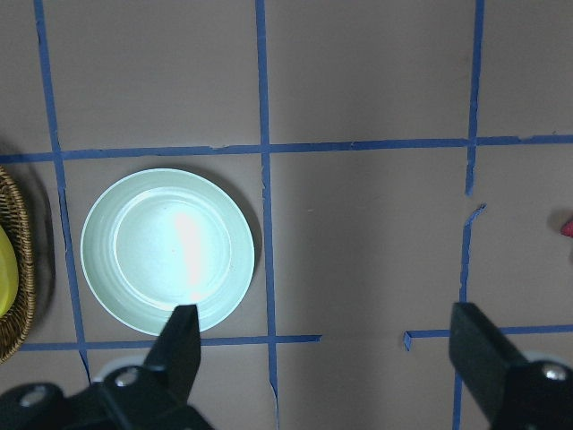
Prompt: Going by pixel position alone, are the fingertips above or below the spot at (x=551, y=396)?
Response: Above.

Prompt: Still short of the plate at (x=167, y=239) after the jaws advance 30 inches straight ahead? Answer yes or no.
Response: No.

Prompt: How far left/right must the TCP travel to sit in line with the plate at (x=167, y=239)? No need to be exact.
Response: 7 inches left.

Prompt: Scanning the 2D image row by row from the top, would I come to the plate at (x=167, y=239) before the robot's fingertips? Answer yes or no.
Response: Yes.

